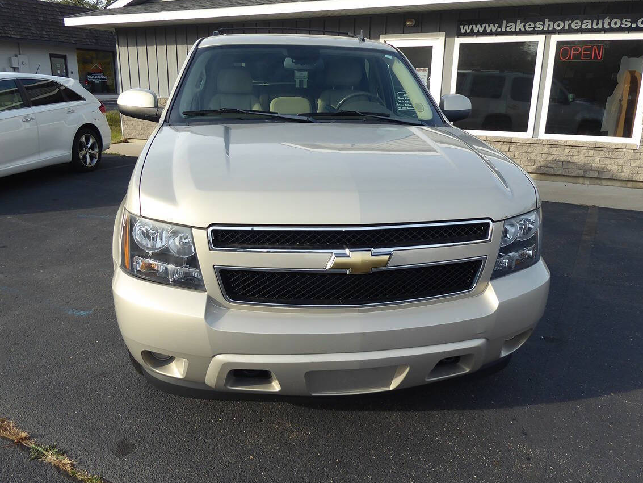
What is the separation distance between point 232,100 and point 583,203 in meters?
6.08

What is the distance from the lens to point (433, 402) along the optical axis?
284 cm

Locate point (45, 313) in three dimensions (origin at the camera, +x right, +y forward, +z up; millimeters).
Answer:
(-1940, 3837, -509)

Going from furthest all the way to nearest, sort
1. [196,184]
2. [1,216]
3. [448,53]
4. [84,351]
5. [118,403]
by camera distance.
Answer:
[448,53], [1,216], [84,351], [118,403], [196,184]

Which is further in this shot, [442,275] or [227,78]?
[227,78]

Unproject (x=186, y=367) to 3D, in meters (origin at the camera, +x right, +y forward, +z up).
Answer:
(-0.53, 2.16, -0.50)

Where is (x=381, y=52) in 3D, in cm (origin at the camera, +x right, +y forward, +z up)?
(43, 399, 136)

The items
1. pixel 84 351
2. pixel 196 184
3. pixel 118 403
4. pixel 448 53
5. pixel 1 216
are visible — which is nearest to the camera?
pixel 196 184

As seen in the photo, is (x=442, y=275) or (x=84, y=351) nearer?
(x=442, y=275)

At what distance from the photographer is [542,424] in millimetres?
2687

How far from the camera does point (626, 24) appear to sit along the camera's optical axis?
8661mm

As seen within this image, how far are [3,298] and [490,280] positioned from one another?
11.7ft

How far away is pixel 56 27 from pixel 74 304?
89.4 feet

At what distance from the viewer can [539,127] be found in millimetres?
9714

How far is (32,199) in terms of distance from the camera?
7416mm

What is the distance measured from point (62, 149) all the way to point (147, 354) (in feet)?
24.8

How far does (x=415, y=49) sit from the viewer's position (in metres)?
10.5

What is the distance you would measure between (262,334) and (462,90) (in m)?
9.28

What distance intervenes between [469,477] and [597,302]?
2.47 meters

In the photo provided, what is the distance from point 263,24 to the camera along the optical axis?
1199 centimetres

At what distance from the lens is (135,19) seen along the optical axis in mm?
12168

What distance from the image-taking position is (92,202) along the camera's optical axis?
7303 mm
